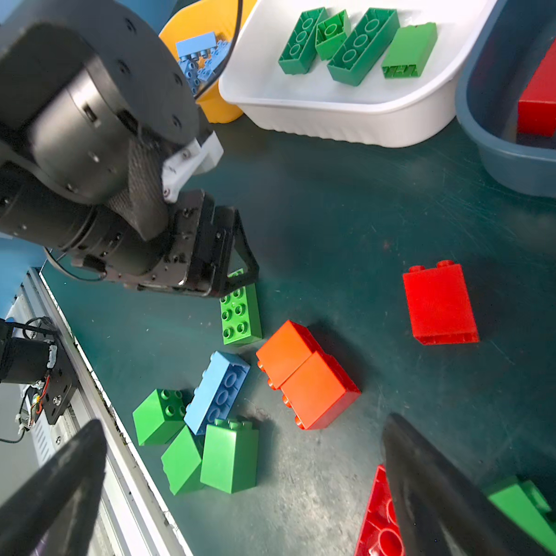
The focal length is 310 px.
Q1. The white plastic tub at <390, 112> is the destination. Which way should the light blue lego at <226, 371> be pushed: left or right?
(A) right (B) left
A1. (A)

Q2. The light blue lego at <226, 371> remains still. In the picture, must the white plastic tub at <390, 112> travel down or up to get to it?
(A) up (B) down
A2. (B)

